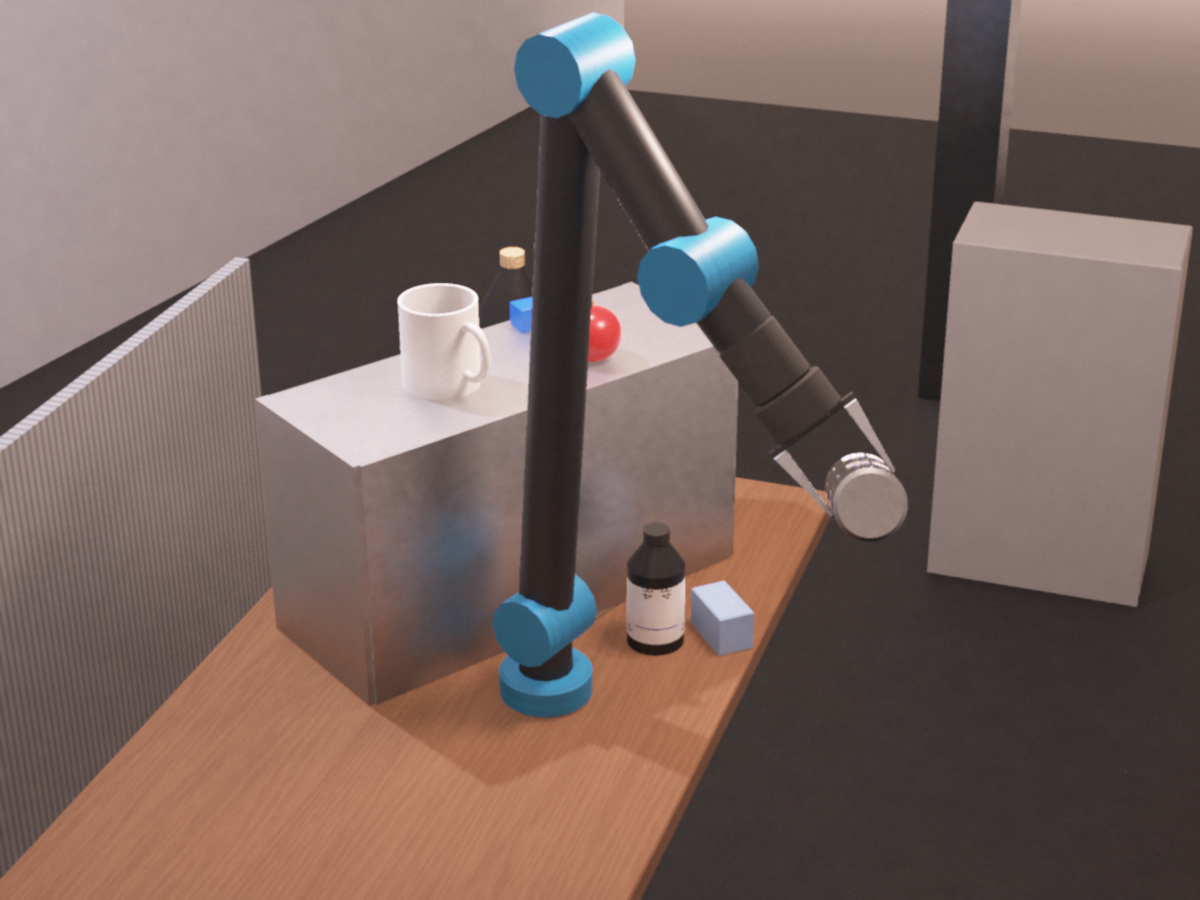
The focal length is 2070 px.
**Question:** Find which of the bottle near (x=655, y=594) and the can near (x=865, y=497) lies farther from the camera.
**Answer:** The bottle, I'd say.

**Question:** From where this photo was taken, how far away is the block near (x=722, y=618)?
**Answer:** Its depth is about 2.29 metres.

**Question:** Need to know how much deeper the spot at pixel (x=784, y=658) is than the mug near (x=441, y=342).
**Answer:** The spot at pixel (x=784, y=658) is farther by 1.82 metres.

